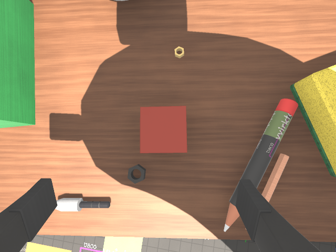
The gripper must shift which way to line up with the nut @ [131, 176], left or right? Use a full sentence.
To center on the nut @ [131, 176], the arm must translate left.
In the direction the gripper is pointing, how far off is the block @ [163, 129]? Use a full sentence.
For the fingertips to be even with the block @ [163, 129], the arm must advance 2.2 inches.
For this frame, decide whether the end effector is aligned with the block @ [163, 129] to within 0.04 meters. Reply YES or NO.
YES
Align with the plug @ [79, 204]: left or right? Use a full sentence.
In the photo, the plug @ [79, 204] is found to the left of the gripper.
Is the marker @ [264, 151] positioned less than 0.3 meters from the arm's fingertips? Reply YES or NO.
YES
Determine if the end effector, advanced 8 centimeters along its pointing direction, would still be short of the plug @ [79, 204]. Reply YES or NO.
NO
